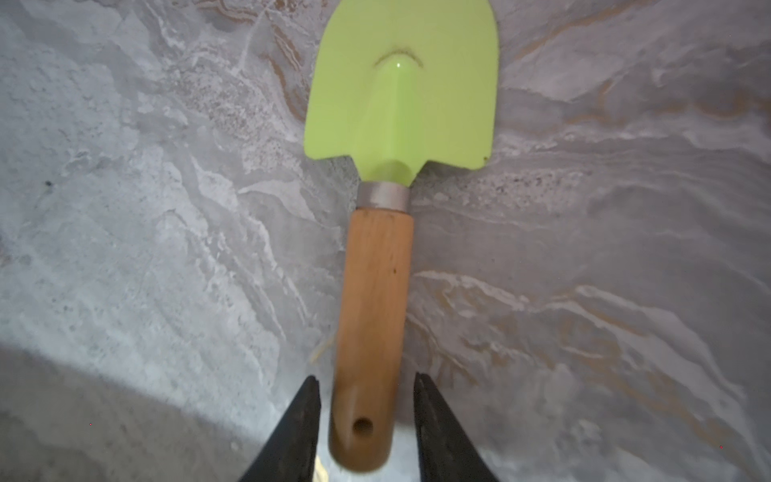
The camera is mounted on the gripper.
Q: Tell me which way, left or right, the TCP should go for the shovel.
A: Right.
Q: How much does the wrist need to advance for the fingertips to be even with the shovel?
A: The shovel is 4.3cm ahead.
Q: Report the wooden handle's offset above or below the gripper's aim line in the gripper's own frame.
A: Just 3.4cm up.
